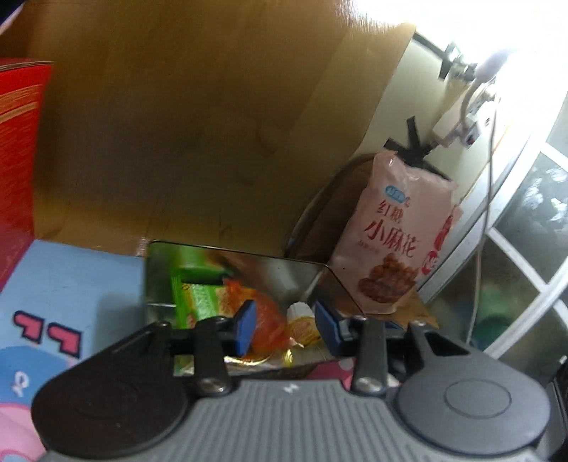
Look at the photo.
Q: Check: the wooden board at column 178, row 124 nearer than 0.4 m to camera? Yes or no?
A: yes
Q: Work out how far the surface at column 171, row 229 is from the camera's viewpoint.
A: 0.31 m
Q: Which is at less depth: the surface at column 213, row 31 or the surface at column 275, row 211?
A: the surface at column 213, row 31
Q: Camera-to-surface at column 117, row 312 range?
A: 0.21 m
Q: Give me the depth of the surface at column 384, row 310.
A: 0.42 m
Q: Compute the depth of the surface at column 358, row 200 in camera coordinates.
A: 0.37 m
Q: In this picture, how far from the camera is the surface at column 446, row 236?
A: 0.40 m
